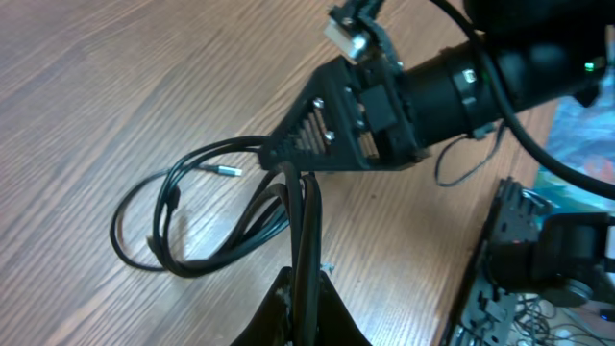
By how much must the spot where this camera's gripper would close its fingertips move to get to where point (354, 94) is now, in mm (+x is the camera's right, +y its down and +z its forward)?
(28, -80, 88)

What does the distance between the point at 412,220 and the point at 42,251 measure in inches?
17.05

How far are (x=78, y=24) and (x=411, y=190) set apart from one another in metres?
0.495

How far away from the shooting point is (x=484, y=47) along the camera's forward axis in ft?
0.604

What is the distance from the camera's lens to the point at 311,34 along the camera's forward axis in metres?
0.493

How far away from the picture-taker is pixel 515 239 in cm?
44.3

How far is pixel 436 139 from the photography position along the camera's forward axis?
0.207 metres

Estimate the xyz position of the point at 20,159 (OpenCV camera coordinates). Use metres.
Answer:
(-0.307, -0.015, 0.329)

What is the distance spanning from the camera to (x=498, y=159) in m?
0.522

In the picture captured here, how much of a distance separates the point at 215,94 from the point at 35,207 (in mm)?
232

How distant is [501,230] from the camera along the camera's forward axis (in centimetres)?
44.4

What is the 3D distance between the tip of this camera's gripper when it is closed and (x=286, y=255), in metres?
0.289

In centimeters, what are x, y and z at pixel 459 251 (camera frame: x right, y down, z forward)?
(21.7, 11.2, 44.6)

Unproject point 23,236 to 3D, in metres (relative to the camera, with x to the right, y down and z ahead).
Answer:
(-0.285, 0.063, 0.309)

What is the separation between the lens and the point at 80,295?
307mm

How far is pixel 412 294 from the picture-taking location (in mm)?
405

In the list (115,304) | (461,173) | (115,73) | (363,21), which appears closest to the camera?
(363,21)

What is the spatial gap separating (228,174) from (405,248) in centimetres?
25.5

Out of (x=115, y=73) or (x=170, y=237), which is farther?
(x=115, y=73)

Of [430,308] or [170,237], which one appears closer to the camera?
[170,237]

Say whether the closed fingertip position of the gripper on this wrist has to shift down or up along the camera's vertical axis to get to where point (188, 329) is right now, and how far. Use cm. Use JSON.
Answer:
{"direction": "down", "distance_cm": 12.9}

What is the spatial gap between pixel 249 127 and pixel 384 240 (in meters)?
0.235

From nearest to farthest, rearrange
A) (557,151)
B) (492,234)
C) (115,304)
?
(115,304) < (492,234) < (557,151)

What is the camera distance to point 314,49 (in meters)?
0.484

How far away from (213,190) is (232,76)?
0.539 feet

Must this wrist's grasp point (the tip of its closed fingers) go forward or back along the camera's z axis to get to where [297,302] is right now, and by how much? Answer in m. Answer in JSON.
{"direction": "back", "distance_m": 0.021}

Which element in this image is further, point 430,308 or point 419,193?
point 419,193
